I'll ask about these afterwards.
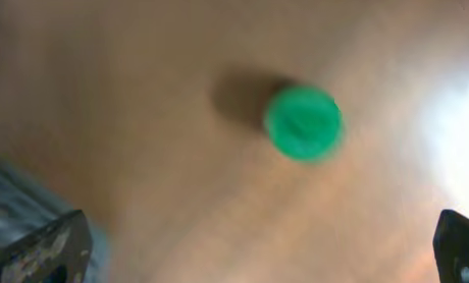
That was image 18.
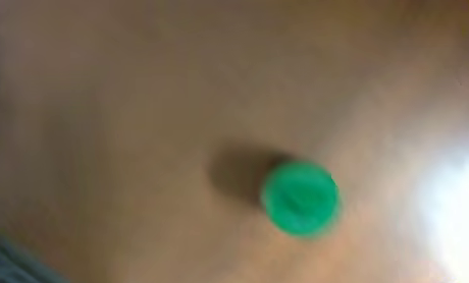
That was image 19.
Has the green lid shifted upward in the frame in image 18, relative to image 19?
Yes
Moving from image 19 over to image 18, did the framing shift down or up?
Down
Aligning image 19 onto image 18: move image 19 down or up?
Up
